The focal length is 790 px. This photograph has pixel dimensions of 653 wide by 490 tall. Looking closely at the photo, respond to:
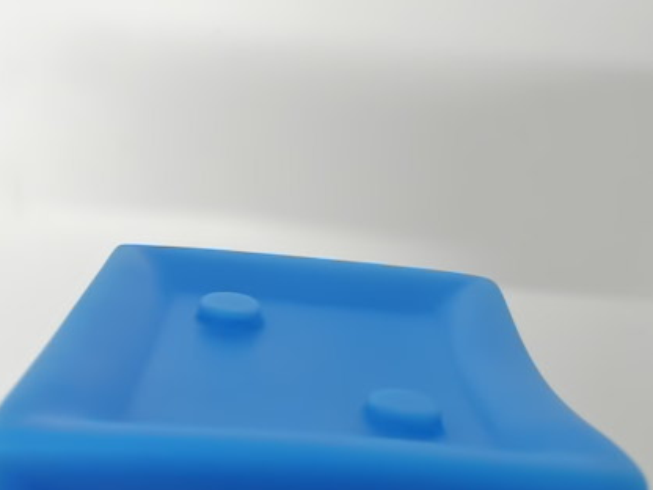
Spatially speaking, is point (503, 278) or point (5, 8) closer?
point (5, 8)

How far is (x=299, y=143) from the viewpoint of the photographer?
0.223 m

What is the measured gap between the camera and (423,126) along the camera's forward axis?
0.222m

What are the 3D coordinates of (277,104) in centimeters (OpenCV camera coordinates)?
(-1.4, -3.9, 22.0)

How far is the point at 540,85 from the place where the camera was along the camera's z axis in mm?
219

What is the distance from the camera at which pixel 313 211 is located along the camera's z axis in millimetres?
228

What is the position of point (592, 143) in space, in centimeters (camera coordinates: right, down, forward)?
(7.4, -2.8, 22.4)

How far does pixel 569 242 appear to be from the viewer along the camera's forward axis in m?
0.231

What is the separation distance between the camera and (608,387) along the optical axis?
243mm

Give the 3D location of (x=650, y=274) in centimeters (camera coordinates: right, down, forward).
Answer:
(9.4, 0.9, 23.4)

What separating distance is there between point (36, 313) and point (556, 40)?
0.547ft

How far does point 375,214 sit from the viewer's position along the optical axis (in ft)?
0.749

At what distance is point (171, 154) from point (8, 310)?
69 mm

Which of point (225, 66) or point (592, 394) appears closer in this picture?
point (225, 66)

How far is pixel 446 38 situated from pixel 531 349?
95 millimetres

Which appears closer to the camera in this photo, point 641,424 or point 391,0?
point 391,0

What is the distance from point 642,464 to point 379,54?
0.151 m

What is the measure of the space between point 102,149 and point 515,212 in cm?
11.8

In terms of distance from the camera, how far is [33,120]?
220mm

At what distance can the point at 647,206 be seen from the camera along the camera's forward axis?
0.229 meters

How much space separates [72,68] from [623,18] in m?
0.148
